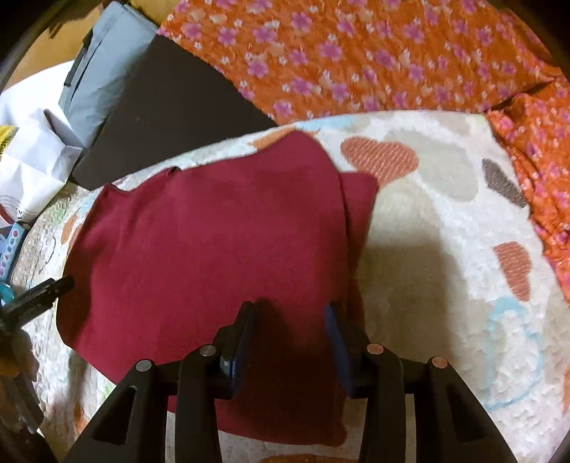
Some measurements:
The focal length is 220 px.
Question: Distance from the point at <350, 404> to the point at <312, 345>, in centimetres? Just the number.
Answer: 5.0

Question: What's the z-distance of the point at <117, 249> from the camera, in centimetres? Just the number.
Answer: 19.4

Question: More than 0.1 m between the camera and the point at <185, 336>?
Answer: Yes

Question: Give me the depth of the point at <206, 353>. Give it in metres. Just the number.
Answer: 0.074

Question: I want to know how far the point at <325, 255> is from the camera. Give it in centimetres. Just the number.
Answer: 14.0

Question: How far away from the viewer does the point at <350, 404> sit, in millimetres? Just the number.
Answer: 109

